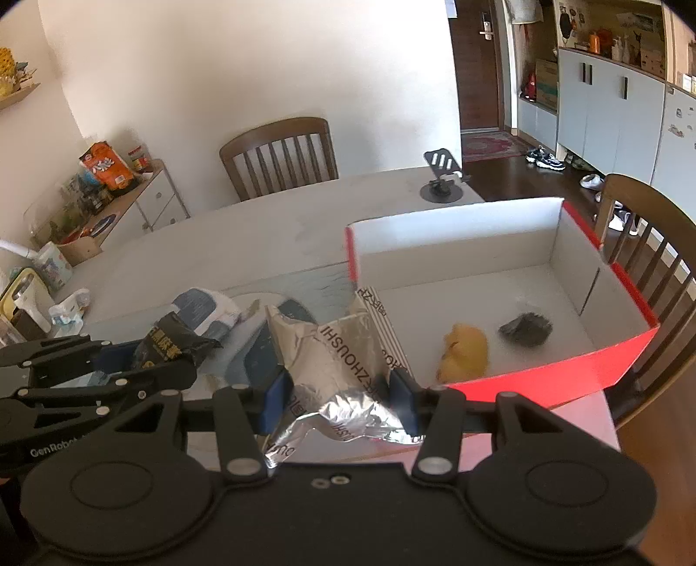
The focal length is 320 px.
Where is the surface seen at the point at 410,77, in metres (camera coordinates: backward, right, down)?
(-1.042, 0.274, -0.870)

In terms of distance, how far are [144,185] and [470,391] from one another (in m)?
1.302

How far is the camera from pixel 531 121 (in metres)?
2.170

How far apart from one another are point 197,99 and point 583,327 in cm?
139.4

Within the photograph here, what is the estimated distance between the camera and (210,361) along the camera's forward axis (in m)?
0.405

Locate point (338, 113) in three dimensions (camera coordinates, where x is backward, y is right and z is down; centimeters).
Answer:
(-114.9, -1.1, -73.7)

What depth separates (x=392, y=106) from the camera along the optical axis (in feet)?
3.726

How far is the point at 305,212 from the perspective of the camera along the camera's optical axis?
0.613 metres

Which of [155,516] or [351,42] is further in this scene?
[351,42]

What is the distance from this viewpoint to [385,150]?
1272 millimetres

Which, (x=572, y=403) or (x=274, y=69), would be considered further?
(x=274, y=69)

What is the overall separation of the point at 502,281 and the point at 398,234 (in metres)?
0.158

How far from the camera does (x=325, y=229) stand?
0.558 metres

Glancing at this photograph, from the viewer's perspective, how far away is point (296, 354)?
134mm

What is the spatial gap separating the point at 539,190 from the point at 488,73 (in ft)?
4.534

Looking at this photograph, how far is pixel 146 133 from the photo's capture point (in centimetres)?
107.1

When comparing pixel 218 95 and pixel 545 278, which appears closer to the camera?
pixel 545 278

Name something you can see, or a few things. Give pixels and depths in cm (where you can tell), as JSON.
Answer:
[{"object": "crumpled silver foil wrapper", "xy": [335, 362], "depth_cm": 13.3}, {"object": "red box", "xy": [544, 370], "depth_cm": 19.6}, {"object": "phone stand", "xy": [440, 183]}, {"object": "blue patterned mat", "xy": [261, 348], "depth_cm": 40.3}]
